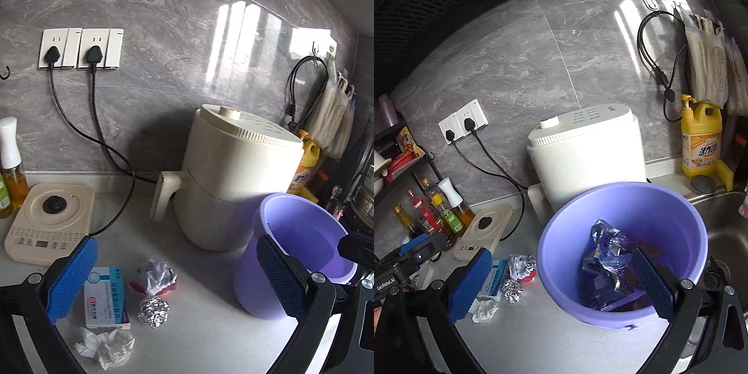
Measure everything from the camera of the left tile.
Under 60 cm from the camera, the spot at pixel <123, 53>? yes
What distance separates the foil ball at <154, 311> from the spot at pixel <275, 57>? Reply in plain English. The distance is about 62.7 cm.
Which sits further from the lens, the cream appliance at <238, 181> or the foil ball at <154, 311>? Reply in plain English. The cream appliance, it's more distant.
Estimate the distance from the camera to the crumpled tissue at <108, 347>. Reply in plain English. About 19.0 cm.
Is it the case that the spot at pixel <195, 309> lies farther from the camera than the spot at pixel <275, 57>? no
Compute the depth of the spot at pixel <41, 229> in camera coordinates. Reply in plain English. The depth is 30.2 cm.
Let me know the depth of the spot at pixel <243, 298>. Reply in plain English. 29.0 cm from the camera.
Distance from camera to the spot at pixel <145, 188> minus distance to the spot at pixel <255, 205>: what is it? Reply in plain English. Something like 18.0 cm.
